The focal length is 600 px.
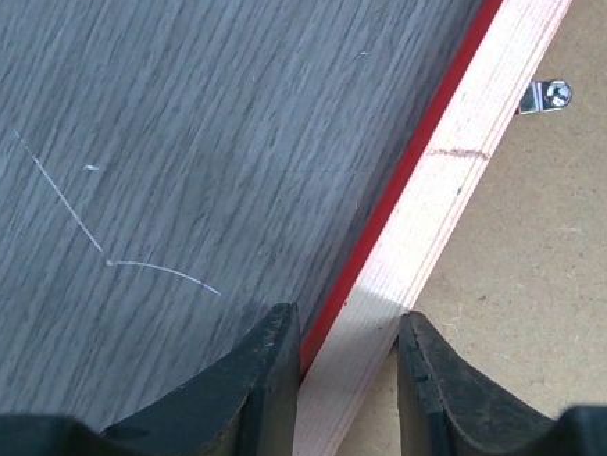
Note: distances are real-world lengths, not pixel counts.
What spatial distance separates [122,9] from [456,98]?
0.083 metres

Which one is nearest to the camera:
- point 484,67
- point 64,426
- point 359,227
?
point 64,426

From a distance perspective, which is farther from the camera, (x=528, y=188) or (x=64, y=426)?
(x=528, y=188)

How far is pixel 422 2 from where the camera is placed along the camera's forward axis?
0.155 meters

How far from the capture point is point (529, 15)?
0.451 feet

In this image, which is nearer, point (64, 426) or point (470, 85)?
point (64, 426)

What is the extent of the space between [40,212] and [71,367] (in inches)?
1.56

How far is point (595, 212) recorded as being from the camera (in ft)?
0.499

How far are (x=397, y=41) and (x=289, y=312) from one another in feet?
0.246

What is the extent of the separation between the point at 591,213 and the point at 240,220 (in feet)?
0.300

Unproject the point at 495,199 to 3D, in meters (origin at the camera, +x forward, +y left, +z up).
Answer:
(0.150, -0.049, 0.007)

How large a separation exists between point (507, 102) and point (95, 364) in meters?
0.121

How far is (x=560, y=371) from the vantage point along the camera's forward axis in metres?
0.155

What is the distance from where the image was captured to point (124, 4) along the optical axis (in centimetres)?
15.0

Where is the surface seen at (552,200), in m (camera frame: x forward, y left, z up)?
(0.151, -0.065, 0.007)

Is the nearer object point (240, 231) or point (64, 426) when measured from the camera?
point (64, 426)

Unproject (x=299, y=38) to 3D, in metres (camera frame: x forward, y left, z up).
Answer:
(0.153, 0.001, 0.048)

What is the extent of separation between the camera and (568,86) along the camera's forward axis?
14.8cm

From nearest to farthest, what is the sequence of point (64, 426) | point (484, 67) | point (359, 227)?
point (64, 426) < point (484, 67) < point (359, 227)

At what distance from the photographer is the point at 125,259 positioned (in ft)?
0.505

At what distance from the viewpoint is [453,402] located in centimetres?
8.2

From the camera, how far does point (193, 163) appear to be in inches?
6.04

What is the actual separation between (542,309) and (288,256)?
68 mm
